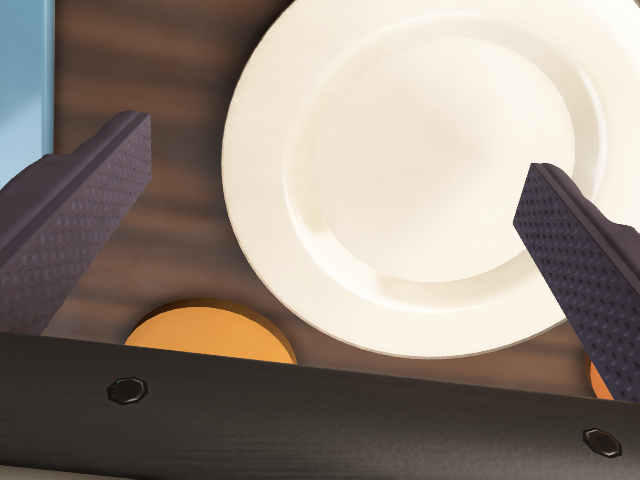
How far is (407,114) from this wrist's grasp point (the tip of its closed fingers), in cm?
4.9

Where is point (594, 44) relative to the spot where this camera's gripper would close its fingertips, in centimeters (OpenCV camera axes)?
(9.2, -4.6, 0.8)

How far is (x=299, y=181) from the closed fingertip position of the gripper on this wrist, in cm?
4.3

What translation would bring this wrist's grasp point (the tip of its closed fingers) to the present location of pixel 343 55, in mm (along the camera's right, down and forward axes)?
(2, -44, 13)

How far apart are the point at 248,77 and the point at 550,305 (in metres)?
0.164

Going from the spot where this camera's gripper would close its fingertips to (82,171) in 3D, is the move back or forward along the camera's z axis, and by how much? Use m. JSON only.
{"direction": "back", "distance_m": 0.055}

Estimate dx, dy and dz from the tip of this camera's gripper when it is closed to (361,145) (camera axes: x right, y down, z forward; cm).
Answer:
(1.1, -1.4, 3.7)

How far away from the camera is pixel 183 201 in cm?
26.4

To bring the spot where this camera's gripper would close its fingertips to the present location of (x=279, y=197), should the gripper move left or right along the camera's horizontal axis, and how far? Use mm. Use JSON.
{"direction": "left", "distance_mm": 23}

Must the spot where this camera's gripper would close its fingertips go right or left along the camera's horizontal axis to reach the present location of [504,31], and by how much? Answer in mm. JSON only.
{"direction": "right", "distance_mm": 61}

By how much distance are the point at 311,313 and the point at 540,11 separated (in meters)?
0.153

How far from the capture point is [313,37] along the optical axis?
0.216 m

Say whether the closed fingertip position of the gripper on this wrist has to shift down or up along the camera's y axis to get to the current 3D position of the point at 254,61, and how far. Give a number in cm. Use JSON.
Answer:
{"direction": "up", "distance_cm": 4.1}

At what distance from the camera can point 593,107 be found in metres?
0.228

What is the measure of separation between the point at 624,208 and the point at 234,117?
6.35 inches

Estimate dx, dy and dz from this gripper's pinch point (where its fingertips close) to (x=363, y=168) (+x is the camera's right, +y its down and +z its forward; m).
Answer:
(0.012, -0.006, 0.042)

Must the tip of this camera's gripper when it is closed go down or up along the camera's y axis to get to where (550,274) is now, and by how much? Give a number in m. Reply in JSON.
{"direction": "down", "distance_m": 0.034}

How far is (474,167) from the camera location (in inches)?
9.72

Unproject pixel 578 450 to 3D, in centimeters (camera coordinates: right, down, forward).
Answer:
(3.1, 2.6, 7.2)

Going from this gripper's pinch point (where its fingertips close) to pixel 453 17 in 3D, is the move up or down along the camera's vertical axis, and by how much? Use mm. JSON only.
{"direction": "up", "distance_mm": 55}
